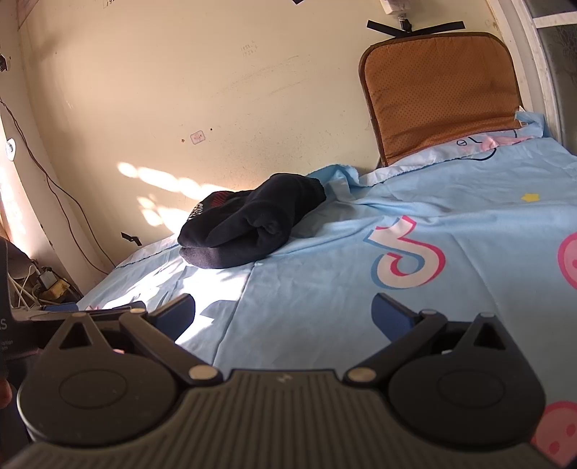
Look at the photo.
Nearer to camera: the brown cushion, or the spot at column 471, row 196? The spot at column 471, row 196.
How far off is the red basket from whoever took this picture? I can't find the red basket in this picture.
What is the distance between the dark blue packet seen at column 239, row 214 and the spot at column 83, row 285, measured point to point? I can't spot any dark blue packet.
